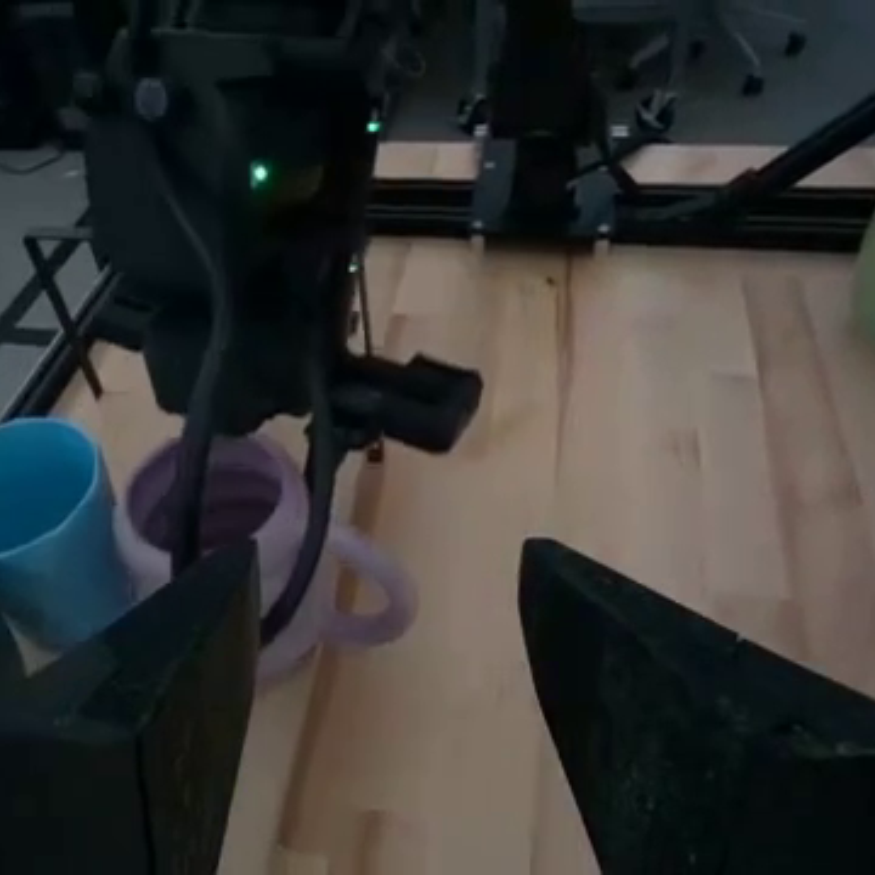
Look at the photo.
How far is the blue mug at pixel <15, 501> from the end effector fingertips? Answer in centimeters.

The Euclidean distance from the gripper fingertips to the blue mug at pixel <15, 501> is 35.4 cm.

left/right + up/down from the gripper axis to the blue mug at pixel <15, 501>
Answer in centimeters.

The alignment correction needed for the blue mug at pixel <15, 501> in the gripper's own frame is 17.8 cm to the left and 11.5 cm down.

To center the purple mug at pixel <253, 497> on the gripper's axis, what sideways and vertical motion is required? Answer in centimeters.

The alignment correction needed for the purple mug at pixel <253, 497> in the gripper's frame is 4.7 cm to the left and 9.5 cm down.

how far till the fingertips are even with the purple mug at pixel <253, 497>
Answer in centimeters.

Depth-wise, along the approach, the purple mug at pixel <253, 497> lies in front of the fingers by 24.5 cm.

